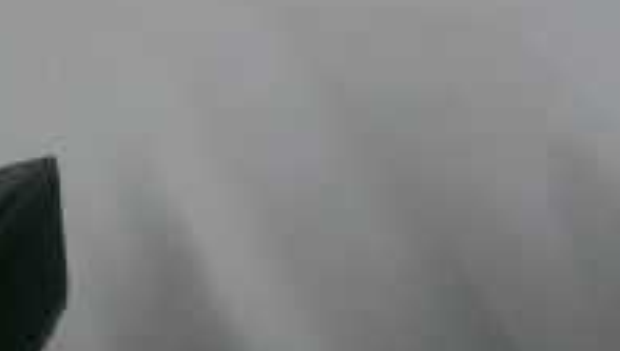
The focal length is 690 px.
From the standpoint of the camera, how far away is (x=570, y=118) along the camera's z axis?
0.146 m

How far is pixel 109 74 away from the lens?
152 mm

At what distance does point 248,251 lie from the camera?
134 millimetres

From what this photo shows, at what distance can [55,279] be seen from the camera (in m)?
0.087

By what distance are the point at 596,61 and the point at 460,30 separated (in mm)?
30

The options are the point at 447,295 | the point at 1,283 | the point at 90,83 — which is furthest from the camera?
the point at 90,83

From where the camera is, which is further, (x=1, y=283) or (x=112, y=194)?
(x=112, y=194)

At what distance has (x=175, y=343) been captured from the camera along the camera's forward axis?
0.126 m

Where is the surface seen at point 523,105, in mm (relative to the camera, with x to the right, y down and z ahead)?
(45, -15, 147)

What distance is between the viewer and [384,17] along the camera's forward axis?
158 millimetres

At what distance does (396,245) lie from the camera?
134 millimetres

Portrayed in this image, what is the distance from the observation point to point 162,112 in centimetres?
14.8

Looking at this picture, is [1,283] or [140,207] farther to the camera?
[140,207]

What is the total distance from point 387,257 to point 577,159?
0.044 m

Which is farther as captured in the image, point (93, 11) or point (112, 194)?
point (93, 11)

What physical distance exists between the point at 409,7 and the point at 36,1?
0.089 metres

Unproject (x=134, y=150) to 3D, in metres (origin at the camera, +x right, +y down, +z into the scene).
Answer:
(-0.037, -0.005, 0.144)

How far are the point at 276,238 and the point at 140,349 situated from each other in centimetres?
3.3

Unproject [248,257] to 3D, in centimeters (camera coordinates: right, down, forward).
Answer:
(-1.2, 1.6, 13.3)

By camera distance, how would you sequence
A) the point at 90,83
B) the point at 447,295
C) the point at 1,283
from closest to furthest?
the point at 1,283
the point at 447,295
the point at 90,83

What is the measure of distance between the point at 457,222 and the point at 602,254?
0.027 meters

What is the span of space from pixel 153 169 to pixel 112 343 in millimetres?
36

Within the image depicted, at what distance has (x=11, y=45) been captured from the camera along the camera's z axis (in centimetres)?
15.6
